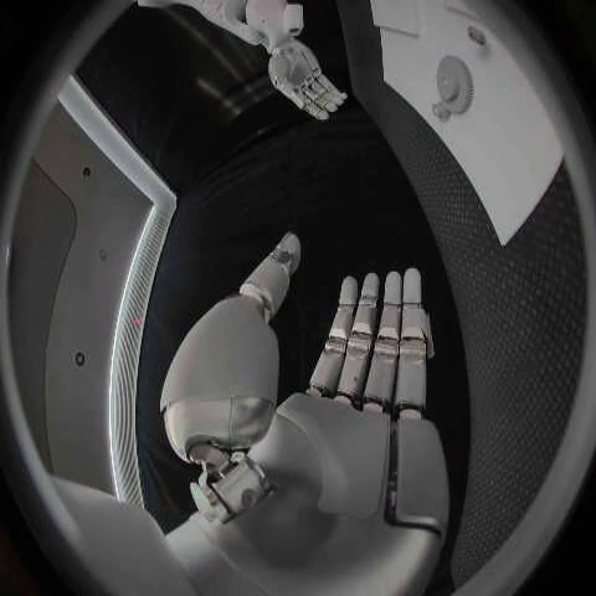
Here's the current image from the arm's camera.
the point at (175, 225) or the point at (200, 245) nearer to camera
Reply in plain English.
Weighing the point at (175, 225) against the point at (200, 245) for camera distance, the nearer is the point at (200, 245).
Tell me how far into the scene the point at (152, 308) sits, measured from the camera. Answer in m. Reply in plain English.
The point at (152, 308) sits 1.7 m from the camera.
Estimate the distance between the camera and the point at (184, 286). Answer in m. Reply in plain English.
The distance between the lens and the point at (184, 286) is 1.6 m.
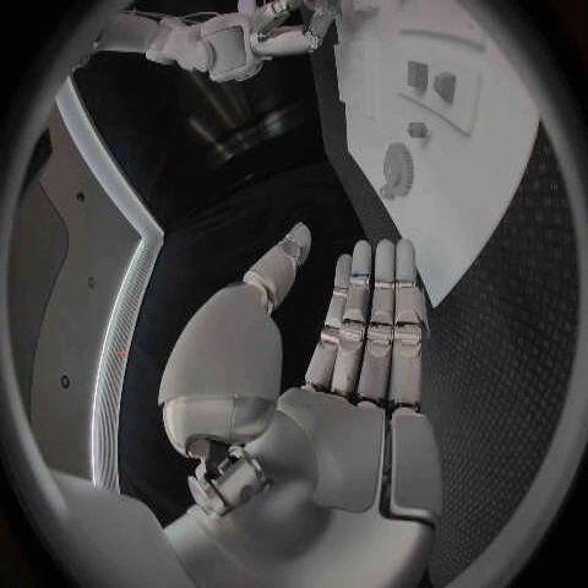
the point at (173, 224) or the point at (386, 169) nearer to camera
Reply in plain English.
Weighing the point at (173, 224) against the point at (386, 169) for camera distance, the nearer is the point at (386, 169).
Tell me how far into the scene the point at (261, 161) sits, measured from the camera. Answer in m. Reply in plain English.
The point at (261, 161) sits 1.5 m from the camera.
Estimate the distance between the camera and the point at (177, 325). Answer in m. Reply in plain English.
The distance between the lens and the point at (177, 325) is 1.5 m.
